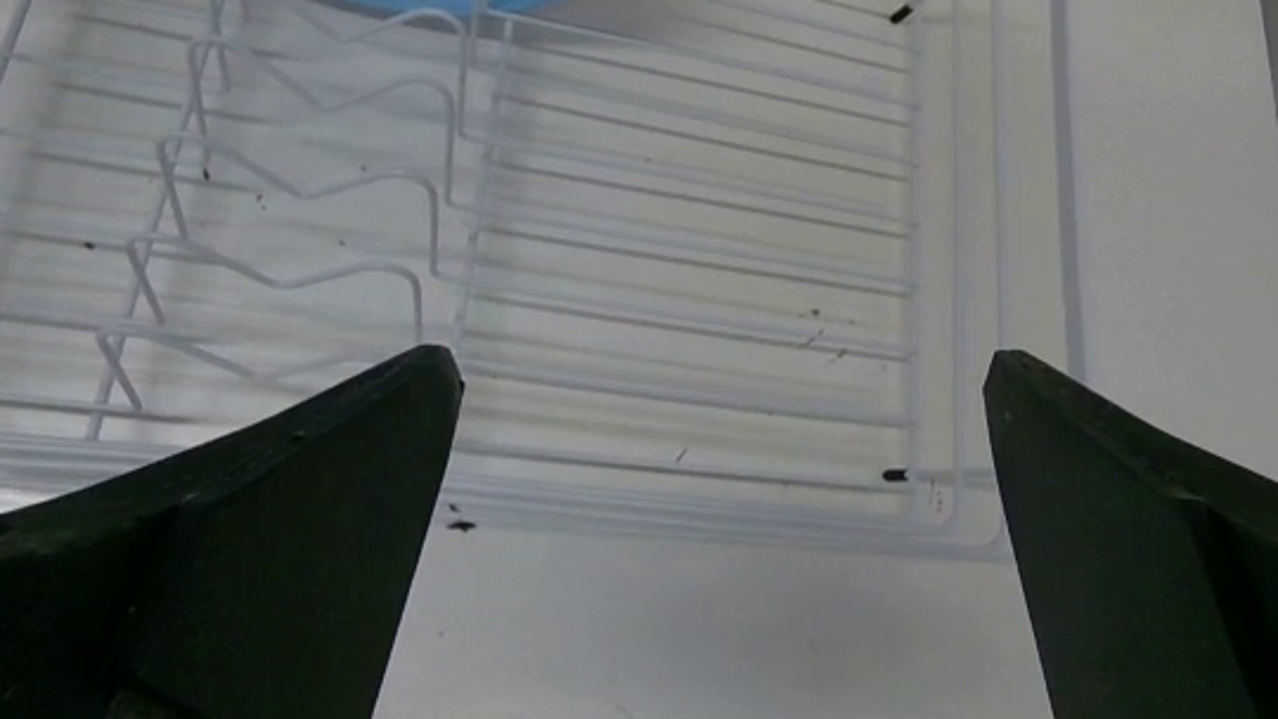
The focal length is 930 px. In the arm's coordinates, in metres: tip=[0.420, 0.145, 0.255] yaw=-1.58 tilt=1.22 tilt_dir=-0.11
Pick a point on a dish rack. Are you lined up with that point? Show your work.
Dish rack: pixel (694, 204)
Going straight down, the gripper lands at: (572, 490)
Gap right in the image: about 0.045 m
Gap up in the image: about 0.126 m
Image right, in the arm's axes = (cos(yaw), sin(yaw)) = (cos(-1.58), sin(-1.58)) = (-0.009, -1.000)
Image up, in the arm's axes = (-sin(yaw), cos(yaw)) = (1.000, -0.009)
Move = gap right * image right + gap up * image up = 0.045 * (-0.009, -1.000) + 0.126 * (1.000, -0.009) = (0.126, -0.046) m
Goal = tip + move = (0.420, 0.145) + (0.126, -0.046) = (0.546, 0.099) m
Length of the move = sqrt(0.126^2 + (-0.046)^2) = 0.134 m
Lined up (within 0.02 m)? 0.134 >= 0.02, so no
